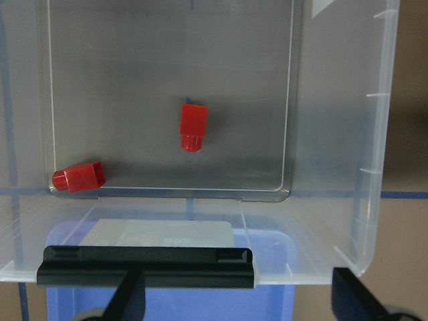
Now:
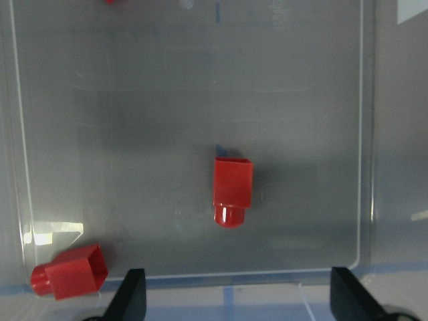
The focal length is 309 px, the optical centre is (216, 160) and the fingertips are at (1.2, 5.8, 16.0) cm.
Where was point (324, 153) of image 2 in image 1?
[261, 107]
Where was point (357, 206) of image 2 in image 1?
[283, 147]
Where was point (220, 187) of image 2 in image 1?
[184, 123]
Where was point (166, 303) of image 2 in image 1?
[146, 205]
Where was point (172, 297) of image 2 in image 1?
[150, 202]
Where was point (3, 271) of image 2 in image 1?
[31, 176]
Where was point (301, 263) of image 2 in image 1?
[242, 185]
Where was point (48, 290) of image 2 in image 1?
[64, 187]
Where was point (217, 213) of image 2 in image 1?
[182, 141]
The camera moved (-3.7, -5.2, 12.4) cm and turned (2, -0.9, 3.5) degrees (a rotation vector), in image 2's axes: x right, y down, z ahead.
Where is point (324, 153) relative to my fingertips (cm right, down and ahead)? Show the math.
In image 1: (261, 107)
Lens distortion: small
Without the rotation = (261, 107) rotated by (-2, 0.9, -3.5) degrees = (263, 115)
Parallax in x = 263 − 324 = -61 px
Pixels from centre = 263 − 216 = 47 px
Depth = (focal length × move right − pixels from centre × move ahead) / parallax = (309 × (-3.7) − 47 × 12.4) / (-61) = (-1143.3 − 582.8) / (-61) = -1726.1 / (-61) = 28.3 cm
Right of the camera = (x − centre x) × depth / focal length = (324 − 216) × 28.3 / 309 = 9.9 cm
Down from the camera = (y − centre y) × depth / focal length = (153 − 160) × 28.3 / 309 = -0.6 cm
From the fingertips = (right, down, depth) − fingertips = (9.9, -0.6, 28.3) − (1.2, 5.8, 16.0) = (8.7, -6.4, 12.3) cm
Between the fingers? no
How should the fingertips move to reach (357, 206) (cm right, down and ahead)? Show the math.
In image 1: (283, 147)
Lens distortion: small
Without the rotation = (283, 147) rotated by (-2, 0.9, -3.5) degrees = (287, 154)
Parallax in x = 287 − 357 = -70 px
Pixels from centre = 287 − 216 = 71 px
Depth = (focal length × move right − pixels from centre × move ahead) / parallax = (309 × (-3.7) − 71 × 12.4) / (-70) = (-1143.3 − 880.4) / (-70) = -2023.7 / (-70) = 28.9 cm
Right of the camera = (x − centre x) × depth / focal length = (357 − 216) × 28.9 / 309 = 13.2 cm
Down from the camera = (y − centre y) × depth / focal length = (206 − 160) × 28.9 / 309 = 4.3 cm
From the fingertips = (right, down, depth) − fingertips = (13.2, 4.3, 28.9) − (1.2, 5.8, 16.0) = (12.0, -1.5, 12.9) cm
Between the fingers? no
